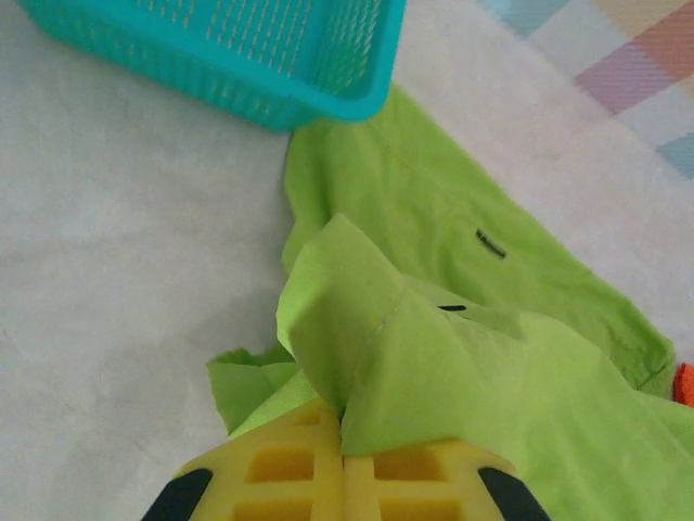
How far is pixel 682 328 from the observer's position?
1.813 feet

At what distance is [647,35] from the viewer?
0.481 meters

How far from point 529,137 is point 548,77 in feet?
0.344

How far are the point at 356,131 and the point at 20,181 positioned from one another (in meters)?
0.250

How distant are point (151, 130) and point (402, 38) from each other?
0.909ft

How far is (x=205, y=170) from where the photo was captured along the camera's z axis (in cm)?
32.3

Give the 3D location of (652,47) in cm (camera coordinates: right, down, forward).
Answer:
(36.2, -25.0, 49.1)

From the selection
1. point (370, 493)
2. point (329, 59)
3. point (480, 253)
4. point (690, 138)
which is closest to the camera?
point (370, 493)

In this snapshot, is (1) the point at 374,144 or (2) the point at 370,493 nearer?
(2) the point at 370,493

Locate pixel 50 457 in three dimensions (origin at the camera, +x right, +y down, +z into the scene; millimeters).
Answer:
(-172, 116, 249)

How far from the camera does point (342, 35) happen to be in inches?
13.68

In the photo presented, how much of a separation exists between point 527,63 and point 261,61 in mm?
349

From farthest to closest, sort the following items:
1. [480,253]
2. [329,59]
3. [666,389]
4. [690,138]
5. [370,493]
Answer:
[690,138] > [666,389] > [480,253] > [329,59] > [370,493]

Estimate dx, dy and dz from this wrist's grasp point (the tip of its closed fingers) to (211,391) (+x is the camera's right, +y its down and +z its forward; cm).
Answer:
(-9.0, 5.4, 20.0)

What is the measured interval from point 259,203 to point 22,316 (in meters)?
0.172

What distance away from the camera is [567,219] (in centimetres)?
49.6

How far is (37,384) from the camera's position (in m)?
0.253

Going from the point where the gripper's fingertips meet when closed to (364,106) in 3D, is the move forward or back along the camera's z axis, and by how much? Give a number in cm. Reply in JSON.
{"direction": "forward", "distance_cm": 17.5}

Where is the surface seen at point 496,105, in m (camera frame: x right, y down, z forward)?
(0.177, -0.177, 0.482)

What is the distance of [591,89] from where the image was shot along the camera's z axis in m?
0.561

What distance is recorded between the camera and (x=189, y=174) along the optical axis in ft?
1.041

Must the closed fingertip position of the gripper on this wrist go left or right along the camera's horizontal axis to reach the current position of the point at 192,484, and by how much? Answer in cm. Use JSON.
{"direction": "left", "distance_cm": 2.2}

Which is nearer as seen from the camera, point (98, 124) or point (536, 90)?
point (98, 124)

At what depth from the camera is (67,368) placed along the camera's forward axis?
0.857 feet

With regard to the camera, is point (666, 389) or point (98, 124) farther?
point (666, 389)

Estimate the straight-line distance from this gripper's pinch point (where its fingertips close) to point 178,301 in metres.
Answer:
0.234

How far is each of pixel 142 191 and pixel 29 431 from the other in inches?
6.46
